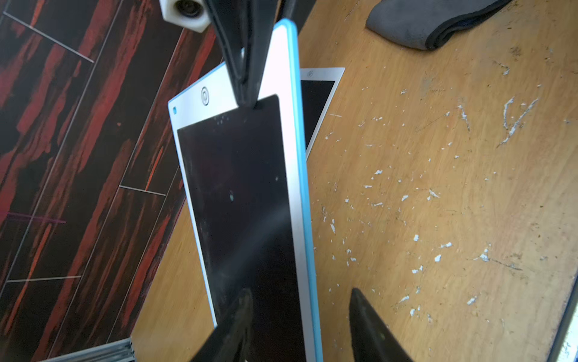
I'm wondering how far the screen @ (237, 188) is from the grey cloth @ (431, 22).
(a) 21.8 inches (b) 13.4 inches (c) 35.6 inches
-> (b) 13.4 inches
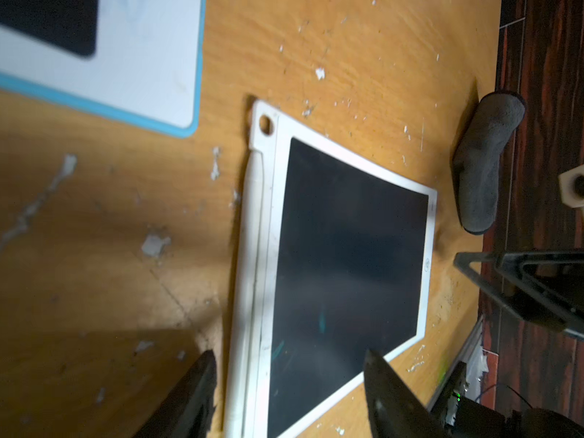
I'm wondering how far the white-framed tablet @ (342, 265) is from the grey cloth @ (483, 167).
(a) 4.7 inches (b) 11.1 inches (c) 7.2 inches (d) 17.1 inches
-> (b) 11.1 inches
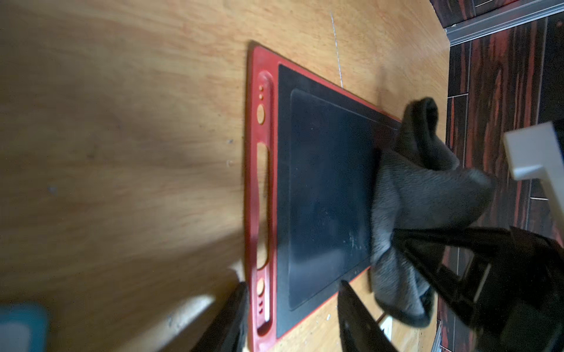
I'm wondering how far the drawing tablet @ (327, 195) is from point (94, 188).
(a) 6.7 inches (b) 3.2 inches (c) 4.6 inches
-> (c) 4.6 inches
